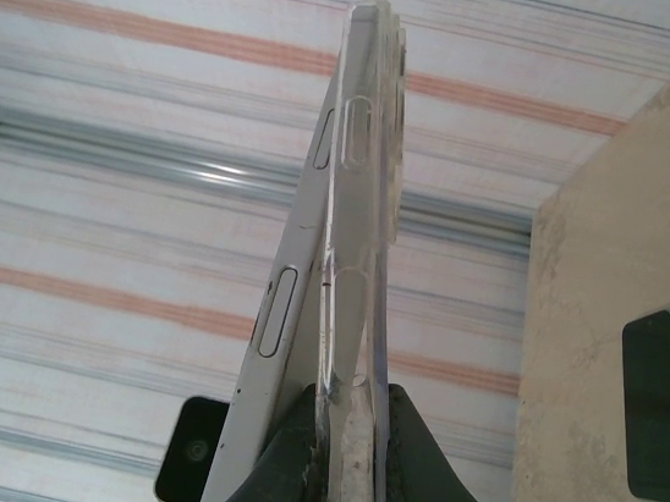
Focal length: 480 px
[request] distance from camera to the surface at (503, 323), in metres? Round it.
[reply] 0.78 metres
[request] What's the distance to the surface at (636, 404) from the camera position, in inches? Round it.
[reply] 16 inches
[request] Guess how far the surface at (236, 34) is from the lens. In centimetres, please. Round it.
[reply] 55 centimetres
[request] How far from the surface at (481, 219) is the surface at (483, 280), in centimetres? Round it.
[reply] 10 centimetres
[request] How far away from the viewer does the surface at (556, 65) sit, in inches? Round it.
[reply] 19 inches
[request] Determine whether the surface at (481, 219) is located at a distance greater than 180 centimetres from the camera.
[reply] no
